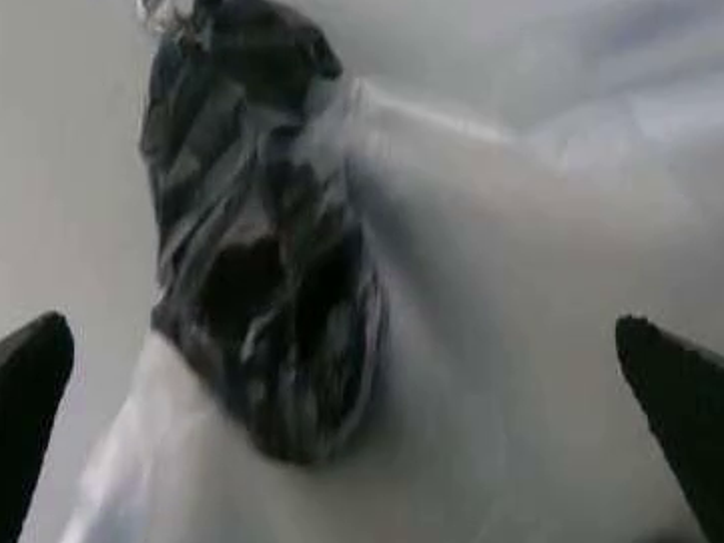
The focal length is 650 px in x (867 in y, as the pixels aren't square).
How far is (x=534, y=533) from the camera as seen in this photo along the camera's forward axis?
156 mm

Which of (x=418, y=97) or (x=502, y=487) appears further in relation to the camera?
(x=418, y=97)

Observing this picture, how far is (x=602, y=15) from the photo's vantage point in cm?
18.8

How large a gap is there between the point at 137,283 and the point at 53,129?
5.4cm

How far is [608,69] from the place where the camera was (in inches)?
7.41

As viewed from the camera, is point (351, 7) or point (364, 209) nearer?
point (364, 209)

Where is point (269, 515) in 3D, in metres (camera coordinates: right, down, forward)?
(-0.027, 0.054, 0.188)

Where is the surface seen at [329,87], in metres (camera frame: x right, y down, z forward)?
(-0.009, -0.038, 0.182)

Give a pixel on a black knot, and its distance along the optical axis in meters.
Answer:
(261,259), 0.165 meters

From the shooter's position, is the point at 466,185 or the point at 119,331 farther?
the point at 119,331

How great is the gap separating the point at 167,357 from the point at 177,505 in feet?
0.12

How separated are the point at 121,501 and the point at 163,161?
83 millimetres

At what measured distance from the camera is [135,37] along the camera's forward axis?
0.22 metres

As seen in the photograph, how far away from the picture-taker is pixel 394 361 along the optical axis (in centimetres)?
16.6

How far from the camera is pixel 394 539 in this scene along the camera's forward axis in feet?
0.57

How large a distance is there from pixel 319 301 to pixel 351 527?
0.05 metres

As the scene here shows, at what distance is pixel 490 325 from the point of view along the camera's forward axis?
156 millimetres

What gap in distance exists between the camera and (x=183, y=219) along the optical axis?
0.18 metres
